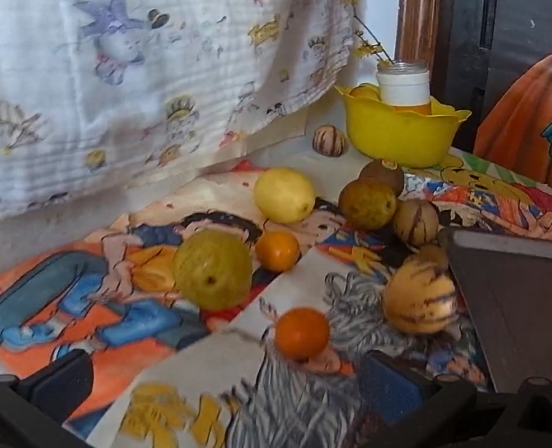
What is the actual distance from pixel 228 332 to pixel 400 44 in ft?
2.170

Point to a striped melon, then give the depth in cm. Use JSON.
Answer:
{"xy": [420, 302], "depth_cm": 25.7}

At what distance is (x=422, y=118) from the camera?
543 mm

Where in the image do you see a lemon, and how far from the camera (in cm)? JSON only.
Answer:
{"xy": [284, 195], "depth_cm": 38.6}

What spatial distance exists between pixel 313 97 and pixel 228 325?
0.397 meters

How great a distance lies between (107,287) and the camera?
0.275 metres

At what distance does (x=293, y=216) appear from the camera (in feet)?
1.285

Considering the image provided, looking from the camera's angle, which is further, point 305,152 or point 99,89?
point 305,152

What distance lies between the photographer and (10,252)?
267 millimetres

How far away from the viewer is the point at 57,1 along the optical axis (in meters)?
0.194

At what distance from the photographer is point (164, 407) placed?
0.593 feet

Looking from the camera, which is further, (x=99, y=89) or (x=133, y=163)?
(x=133, y=163)

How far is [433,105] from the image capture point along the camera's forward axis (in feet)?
2.261

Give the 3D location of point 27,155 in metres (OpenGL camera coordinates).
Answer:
(-0.147, 0.044, -0.214)

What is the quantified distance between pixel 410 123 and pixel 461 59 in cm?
45.5

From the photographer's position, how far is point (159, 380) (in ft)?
0.649

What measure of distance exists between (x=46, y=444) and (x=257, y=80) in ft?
1.247

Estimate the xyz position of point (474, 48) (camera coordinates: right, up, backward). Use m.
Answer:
(0.468, 0.407, -0.822)

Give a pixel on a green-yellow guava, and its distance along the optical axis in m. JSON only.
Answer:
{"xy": [213, 277], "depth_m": 0.250}

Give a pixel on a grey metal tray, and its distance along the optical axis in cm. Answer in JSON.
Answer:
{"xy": [547, 318], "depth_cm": 30.5}

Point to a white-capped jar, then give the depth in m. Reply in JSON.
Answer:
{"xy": [403, 84], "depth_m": 0.568}

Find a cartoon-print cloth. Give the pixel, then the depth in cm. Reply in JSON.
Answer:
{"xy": [55, 5], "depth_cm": 19.4}

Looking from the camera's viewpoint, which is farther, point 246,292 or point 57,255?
point 57,255
